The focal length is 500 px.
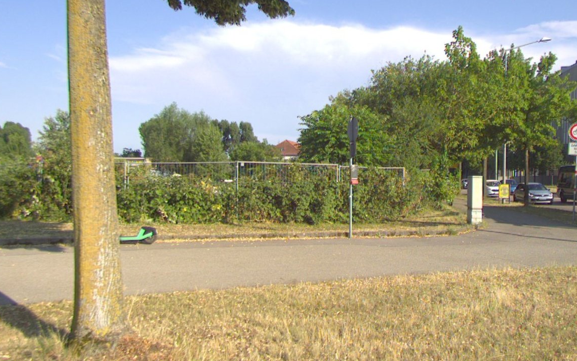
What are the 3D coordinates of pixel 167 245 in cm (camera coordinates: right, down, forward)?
(-227, 120, 958)

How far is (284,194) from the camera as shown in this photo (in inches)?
631

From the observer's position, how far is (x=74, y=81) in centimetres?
370

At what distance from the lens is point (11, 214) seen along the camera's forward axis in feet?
57.9

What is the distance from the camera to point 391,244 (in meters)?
10.6

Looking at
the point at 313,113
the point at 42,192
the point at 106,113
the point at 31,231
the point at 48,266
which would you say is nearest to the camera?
the point at 106,113

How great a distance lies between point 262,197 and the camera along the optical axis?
53.8 ft

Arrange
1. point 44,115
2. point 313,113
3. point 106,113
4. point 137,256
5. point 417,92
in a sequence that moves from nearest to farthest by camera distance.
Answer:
point 106,113 < point 137,256 < point 313,113 < point 417,92 < point 44,115

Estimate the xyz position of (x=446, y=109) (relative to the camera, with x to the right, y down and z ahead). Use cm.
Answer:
(743, -322, 2305)

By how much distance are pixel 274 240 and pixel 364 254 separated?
2217 mm

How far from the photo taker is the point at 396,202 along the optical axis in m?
19.0

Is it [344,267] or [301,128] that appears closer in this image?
[344,267]

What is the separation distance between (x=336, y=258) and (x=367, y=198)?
369 inches

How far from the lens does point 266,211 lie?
16.0 m

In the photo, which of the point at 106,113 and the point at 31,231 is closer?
the point at 106,113

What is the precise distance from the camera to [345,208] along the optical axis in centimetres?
1680

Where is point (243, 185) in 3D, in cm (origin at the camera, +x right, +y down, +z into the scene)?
(-149, 16, 1696)

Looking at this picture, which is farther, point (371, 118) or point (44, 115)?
point (44, 115)

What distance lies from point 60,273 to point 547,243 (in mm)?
10148

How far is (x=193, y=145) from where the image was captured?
80969 mm

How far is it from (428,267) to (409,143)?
563 inches

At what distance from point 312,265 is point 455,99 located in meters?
18.0

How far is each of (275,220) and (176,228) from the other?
3933mm
